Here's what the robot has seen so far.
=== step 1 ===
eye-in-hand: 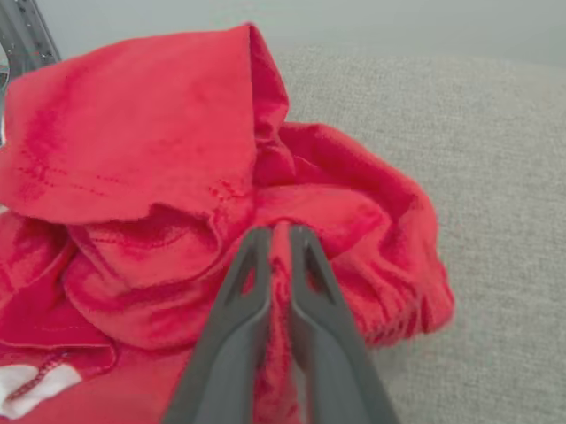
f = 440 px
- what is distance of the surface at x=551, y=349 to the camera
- approx. 14.8 cm
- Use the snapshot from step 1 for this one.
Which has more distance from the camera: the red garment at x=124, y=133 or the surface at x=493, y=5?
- the surface at x=493, y=5
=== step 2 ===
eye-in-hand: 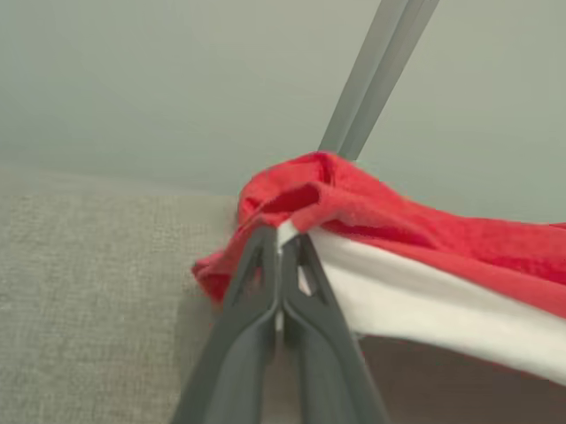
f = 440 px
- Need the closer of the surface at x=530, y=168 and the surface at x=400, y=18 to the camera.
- the surface at x=400, y=18
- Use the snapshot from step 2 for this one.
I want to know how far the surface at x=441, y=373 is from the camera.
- approx. 21.8 cm
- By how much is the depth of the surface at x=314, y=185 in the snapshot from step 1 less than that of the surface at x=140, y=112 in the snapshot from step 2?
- 34.0 cm
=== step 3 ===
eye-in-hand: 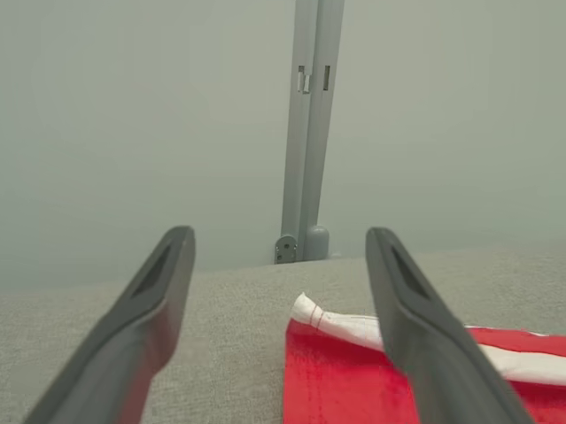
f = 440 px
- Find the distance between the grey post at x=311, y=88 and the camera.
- approx. 62.0 cm
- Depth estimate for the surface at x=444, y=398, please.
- approx. 6.7 cm
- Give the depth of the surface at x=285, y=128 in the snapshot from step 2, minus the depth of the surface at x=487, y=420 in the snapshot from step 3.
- 47.6 cm
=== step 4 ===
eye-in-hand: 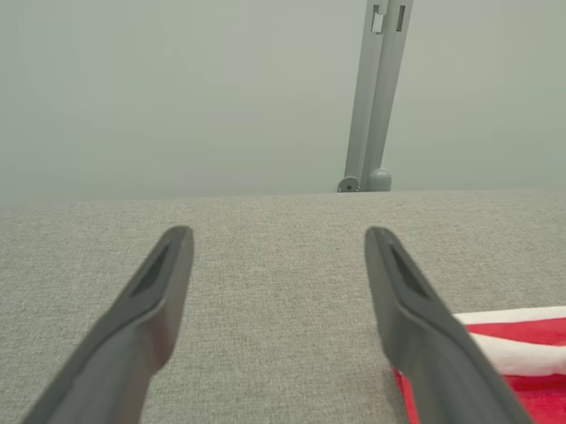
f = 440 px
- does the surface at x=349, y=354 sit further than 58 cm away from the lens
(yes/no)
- no
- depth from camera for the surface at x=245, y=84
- approx. 62.4 cm
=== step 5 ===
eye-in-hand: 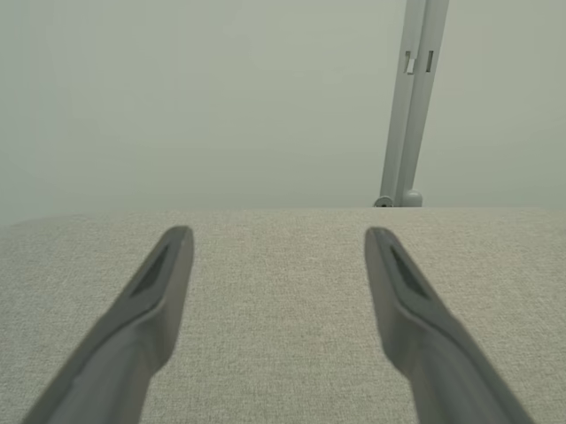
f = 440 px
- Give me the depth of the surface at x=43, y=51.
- approx. 67.0 cm
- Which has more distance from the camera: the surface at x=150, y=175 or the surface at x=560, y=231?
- the surface at x=150, y=175
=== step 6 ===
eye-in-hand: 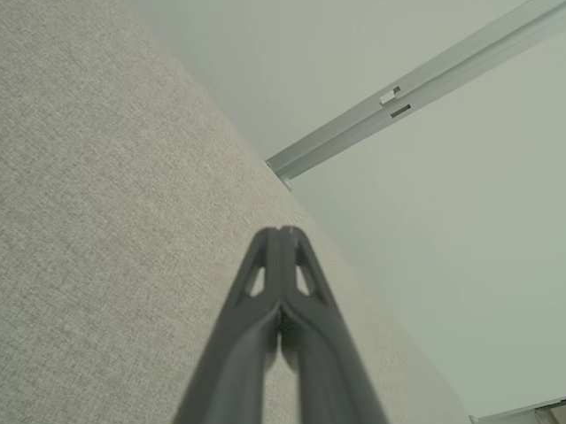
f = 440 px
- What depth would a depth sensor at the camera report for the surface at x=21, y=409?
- approx. 15.9 cm
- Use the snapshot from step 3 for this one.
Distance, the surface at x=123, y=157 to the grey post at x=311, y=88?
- approx. 27.8 cm
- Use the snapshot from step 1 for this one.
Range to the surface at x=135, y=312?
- approx. 13.3 cm
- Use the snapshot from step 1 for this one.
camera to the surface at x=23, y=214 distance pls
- approx. 13.6 cm
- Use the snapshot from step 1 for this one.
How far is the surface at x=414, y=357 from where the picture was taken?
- approx. 14.9 cm
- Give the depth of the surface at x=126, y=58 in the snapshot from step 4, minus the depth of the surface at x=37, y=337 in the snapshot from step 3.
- 30.6 cm
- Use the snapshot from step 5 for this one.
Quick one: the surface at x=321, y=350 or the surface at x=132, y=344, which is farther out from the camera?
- the surface at x=321, y=350
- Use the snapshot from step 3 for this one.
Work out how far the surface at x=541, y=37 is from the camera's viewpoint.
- approx. 68.2 cm
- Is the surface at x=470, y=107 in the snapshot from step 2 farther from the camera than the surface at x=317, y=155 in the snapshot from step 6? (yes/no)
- no
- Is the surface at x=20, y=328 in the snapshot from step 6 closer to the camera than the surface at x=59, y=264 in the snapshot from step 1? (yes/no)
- no
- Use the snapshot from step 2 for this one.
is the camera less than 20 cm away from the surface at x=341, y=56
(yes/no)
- no
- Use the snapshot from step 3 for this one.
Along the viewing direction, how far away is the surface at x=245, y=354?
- approx. 27.3 cm
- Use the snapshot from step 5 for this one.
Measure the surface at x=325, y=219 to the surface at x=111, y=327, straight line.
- approx. 42.2 cm
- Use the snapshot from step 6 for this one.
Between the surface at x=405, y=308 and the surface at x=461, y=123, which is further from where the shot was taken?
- the surface at x=405, y=308
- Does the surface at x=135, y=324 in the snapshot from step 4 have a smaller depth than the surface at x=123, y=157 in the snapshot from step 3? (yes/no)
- yes
